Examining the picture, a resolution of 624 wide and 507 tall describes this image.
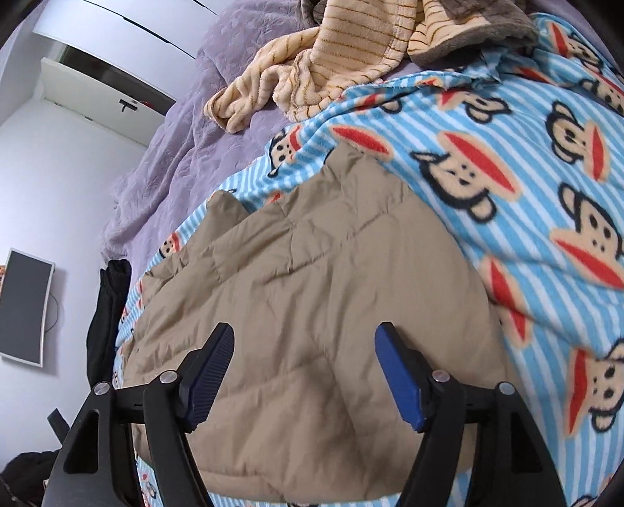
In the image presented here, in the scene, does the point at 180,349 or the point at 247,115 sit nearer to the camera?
the point at 180,349

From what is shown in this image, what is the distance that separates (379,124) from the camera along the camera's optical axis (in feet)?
0.73

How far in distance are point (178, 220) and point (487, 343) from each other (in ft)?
1.65

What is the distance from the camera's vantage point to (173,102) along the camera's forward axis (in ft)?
5.15

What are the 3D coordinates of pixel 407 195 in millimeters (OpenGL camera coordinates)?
(68, 41, -165)

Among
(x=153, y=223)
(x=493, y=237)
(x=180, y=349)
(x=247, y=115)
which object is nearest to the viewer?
(x=493, y=237)

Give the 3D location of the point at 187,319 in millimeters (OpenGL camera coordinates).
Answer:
(-130, -69, -232)

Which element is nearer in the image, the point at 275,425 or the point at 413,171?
the point at 275,425

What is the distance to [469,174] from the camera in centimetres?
15.5

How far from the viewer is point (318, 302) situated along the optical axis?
16.8cm

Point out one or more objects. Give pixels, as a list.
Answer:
- monitor (23,307)

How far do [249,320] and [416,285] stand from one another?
0.13 meters

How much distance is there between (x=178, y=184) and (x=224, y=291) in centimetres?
39.7

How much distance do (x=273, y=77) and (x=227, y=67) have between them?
0.22 metres

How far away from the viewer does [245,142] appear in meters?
0.42

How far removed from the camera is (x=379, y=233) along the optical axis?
16.5 cm

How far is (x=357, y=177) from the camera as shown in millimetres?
193

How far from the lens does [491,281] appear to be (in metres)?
0.13
